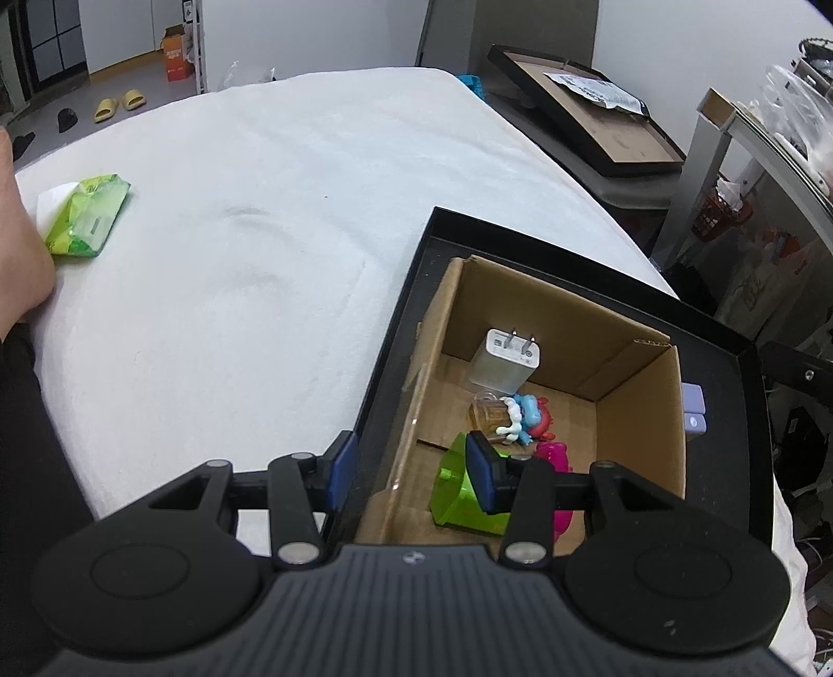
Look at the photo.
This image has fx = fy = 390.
**Question:** If you guide a person sharing the camera's view toward the white cover seen at (261, 260) by clock directions, with 12 straight ahead, is it closer to 9 o'clock or 3 o'clock?
**Answer:** 9 o'clock

**Question:** Which side of the frame should the arm head for if it wants to touch the white cover seen at (261, 260): left or right?
**Answer:** left

